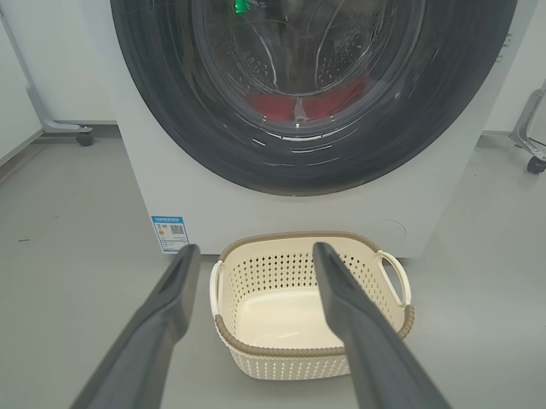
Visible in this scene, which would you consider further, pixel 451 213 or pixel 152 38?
pixel 451 213

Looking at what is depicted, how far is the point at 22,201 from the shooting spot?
0.767 metres

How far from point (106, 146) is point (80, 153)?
0.288 ft

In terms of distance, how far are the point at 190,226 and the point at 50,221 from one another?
0.448 m

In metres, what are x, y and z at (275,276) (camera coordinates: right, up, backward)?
(0.007, -0.134, -0.541)

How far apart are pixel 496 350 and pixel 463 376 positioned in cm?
8.4

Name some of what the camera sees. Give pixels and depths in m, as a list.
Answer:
- clothes (270, 103): 0.448 m
- washer (203, 201): 0.515 m
- blue label (169, 232): 0.571 m
- door (150, 83): 0.358 m

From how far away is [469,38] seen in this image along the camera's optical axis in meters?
0.328

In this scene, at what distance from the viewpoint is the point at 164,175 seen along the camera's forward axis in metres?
0.482

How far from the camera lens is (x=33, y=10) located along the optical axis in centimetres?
74.2

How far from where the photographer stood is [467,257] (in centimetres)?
65.5

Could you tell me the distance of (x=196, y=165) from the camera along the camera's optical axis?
46.6 cm

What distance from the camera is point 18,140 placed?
2.798 ft

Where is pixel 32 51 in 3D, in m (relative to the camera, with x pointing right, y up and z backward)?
(-0.744, 0.477, -0.816)

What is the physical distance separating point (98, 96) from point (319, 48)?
83.2 cm

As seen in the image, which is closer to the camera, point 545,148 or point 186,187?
point 186,187

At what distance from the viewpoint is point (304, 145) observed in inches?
16.76

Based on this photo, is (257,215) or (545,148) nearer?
(257,215)
